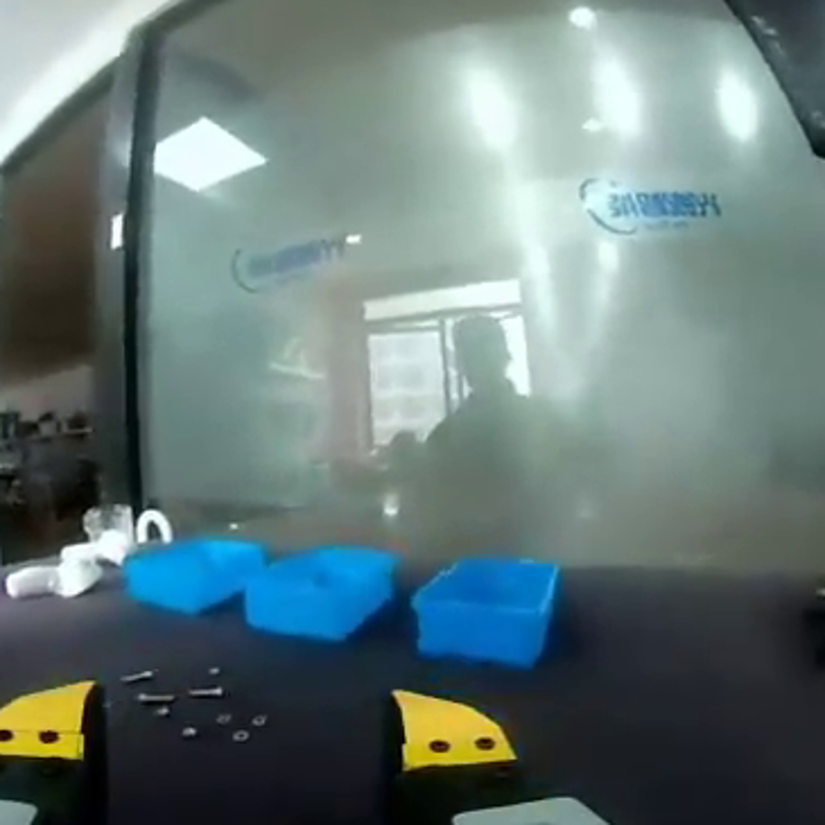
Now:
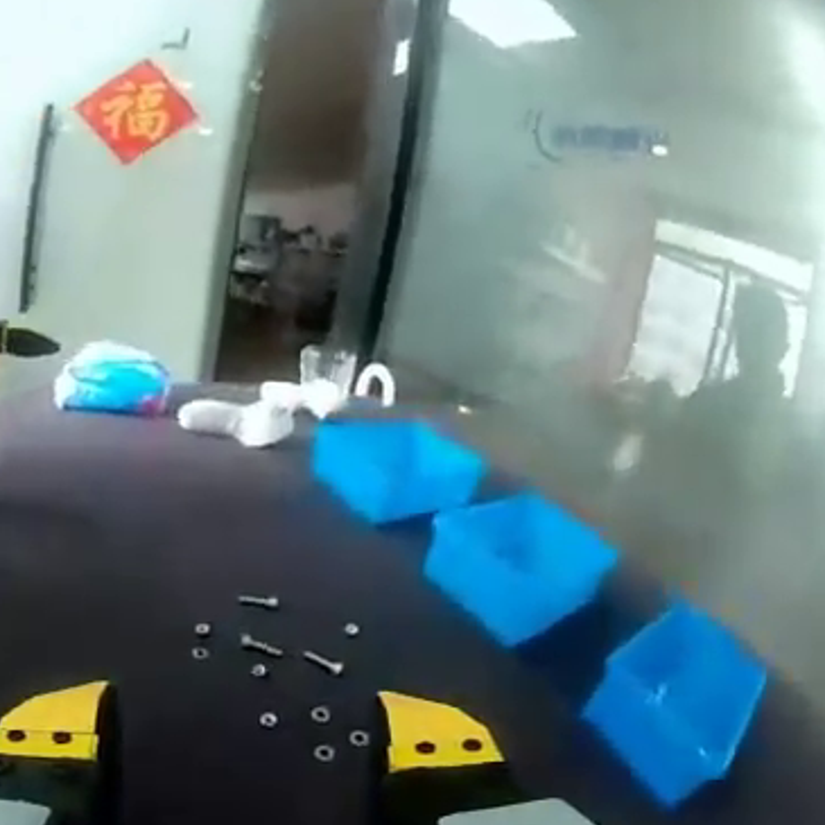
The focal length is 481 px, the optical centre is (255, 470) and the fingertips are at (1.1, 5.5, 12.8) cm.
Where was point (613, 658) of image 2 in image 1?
[417, 599]
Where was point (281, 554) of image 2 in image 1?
[135, 651]
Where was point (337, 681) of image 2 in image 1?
[224, 699]
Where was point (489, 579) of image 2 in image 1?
[305, 603]
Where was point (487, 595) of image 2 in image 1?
[307, 615]
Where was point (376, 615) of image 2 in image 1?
[228, 659]
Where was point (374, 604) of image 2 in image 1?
[223, 654]
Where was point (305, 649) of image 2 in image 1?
[189, 689]
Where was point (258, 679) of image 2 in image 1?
[165, 716]
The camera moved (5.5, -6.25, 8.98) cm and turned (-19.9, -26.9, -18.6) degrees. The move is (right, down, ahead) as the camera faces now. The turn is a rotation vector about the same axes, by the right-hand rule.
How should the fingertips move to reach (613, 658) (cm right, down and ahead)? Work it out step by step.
In image 1: (417, 599)
Lens distortion: too large to triangulate
Depth ≈ 22.3 cm
Right of the camera ≈ 22.6 cm
Down from the camera ≈ 11.9 cm
From the fingertips = (right, down, depth) − fingertips = (22.6, 11.9, 22.3) − (1.1, 5.5, 12.8) = (21.5, 6.4, 9.5) cm
Is that point where the fingertips would close? no
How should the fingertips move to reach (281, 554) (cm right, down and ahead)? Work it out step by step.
In image 1: (135, 651)
Lens distortion: too large to triangulate
Depth ≈ 36.9 cm
Right of the camera ≈ 2.0 cm
Down from the camera ≈ 6.6 cm
From the fingertips = (right, down, depth) − fingertips = (2.0, 6.6, 36.9) − (1.1, 5.5, 12.8) = (0.9, 1.1, 24.1) cm
Is that point where the fingertips would close? no
